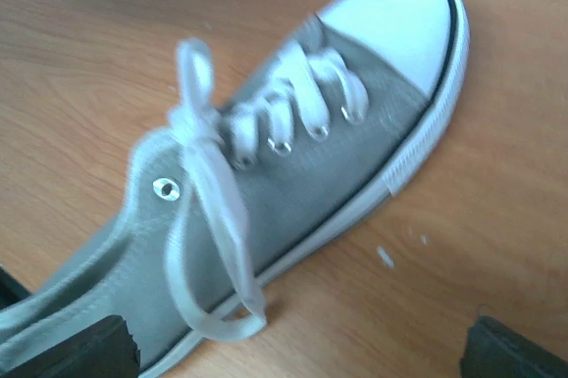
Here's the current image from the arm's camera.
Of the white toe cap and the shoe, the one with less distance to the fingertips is the shoe.
